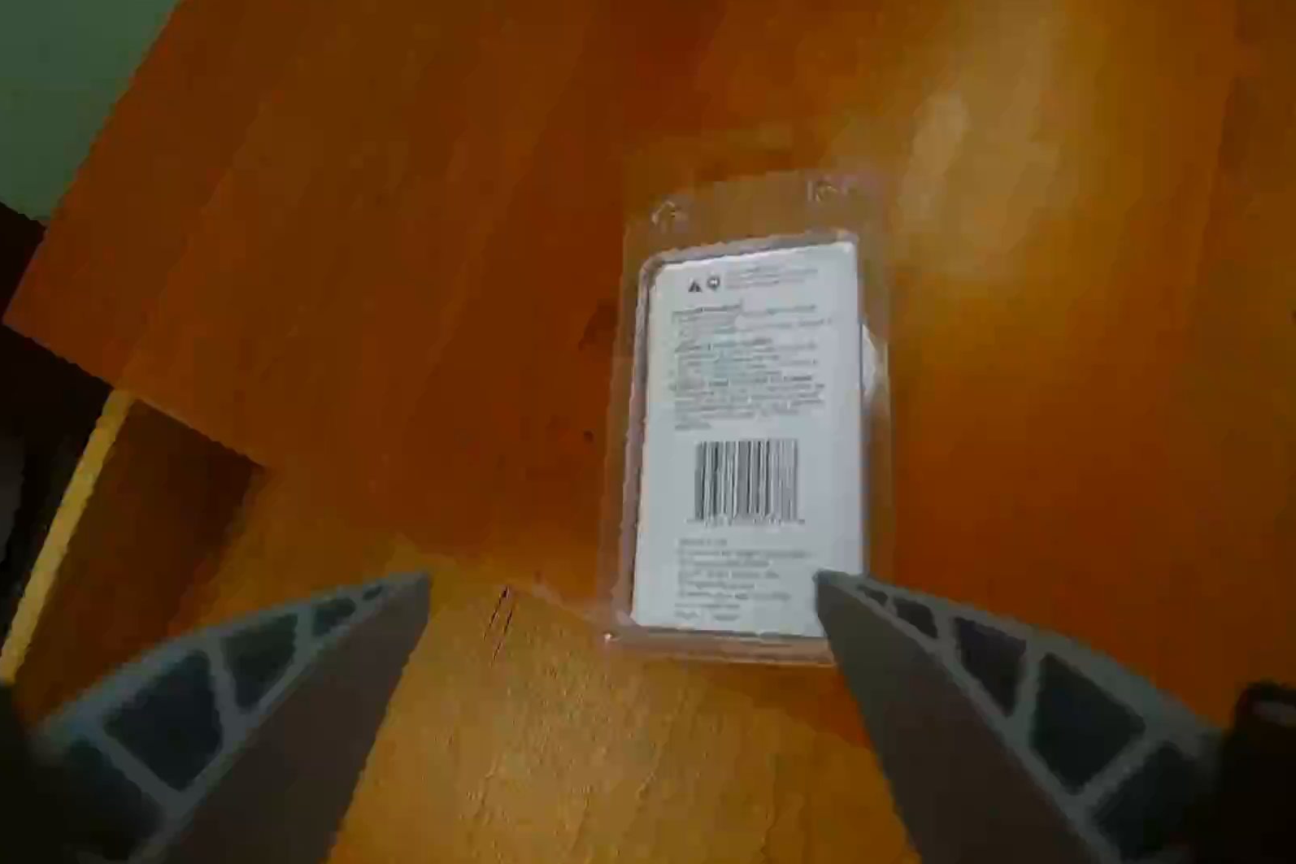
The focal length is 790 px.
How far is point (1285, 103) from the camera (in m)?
0.20
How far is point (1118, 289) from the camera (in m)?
0.20
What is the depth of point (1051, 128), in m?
0.21
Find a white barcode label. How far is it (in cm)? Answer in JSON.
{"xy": [747, 491], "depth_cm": 19.1}
